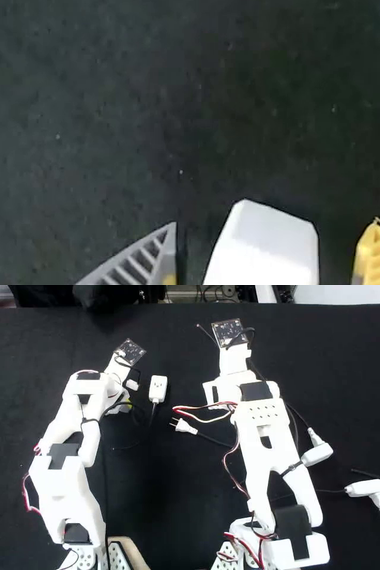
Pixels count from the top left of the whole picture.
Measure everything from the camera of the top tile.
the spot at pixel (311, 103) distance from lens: 135 mm
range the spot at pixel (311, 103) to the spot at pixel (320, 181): 22 mm
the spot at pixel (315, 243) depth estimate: 125 mm
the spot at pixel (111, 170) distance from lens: 150 mm
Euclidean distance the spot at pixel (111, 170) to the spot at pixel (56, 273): 40 mm
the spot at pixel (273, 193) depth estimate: 140 mm
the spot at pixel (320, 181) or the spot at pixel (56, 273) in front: the spot at pixel (320, 181)
